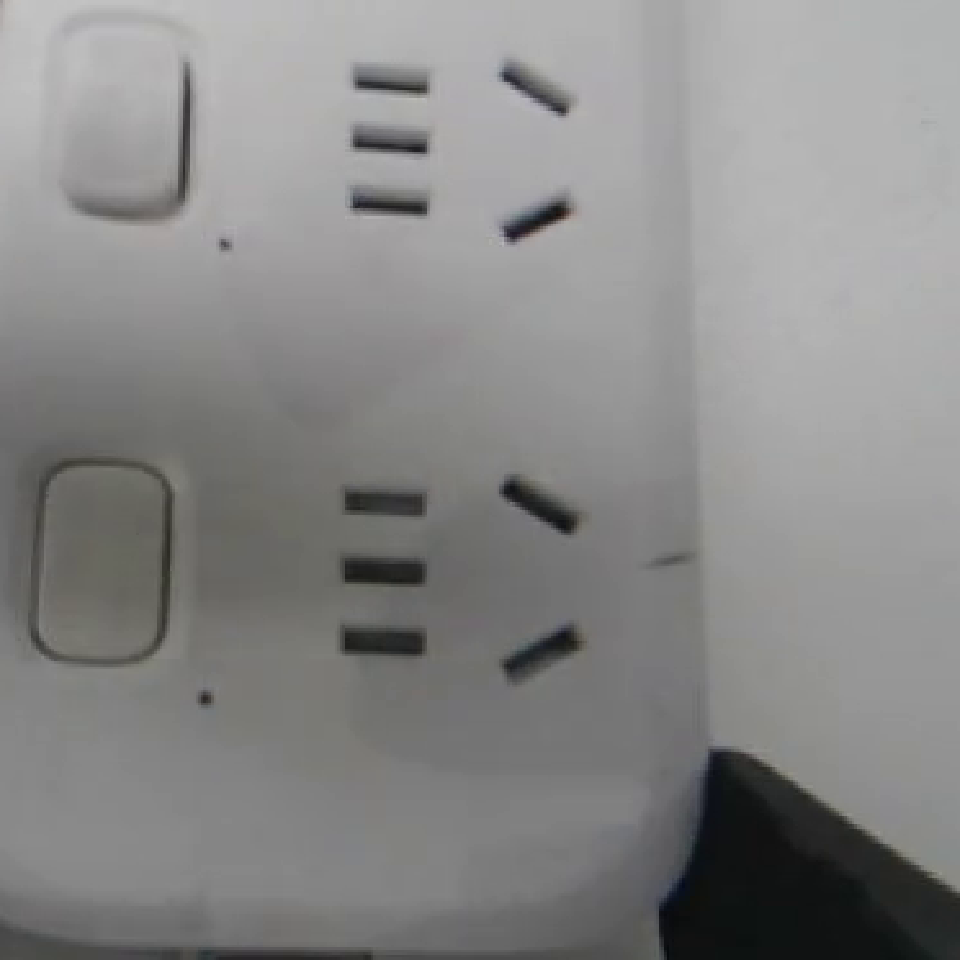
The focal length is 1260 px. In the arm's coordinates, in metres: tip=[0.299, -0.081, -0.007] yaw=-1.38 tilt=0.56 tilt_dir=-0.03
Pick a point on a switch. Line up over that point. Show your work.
Switch: pixel (106, 513)
Where the gripper would land: (316, 898)
Gap right in the image: about -0.021 m
Gap up in the image: about 0.034 m
Image right, in the arm's axes = (cos(yaw), sin(yaw)) = (cos(-1.38), sin(-1.38)) = (0.190, -0.982)
Image up, in the arm's axes = (-sin(yaw), cos(yaw)) = (0.982, 0.190)
Move = gap right * image right + gap up * image up = -0.021 * (0.190, -0.982) + 0.034 * (0.982, 0.190) = (0.029, 0.027) m
Target = tip + move = (0.299, -0.081) + (0.029, 0.027) = (0.328, -0.054) m
Length of the move = sqrt(0.029^2 + 0.027^2) = 0.040 m
Lined up before the move (within 0.02 m)? 0.040 >= 0.02, so no
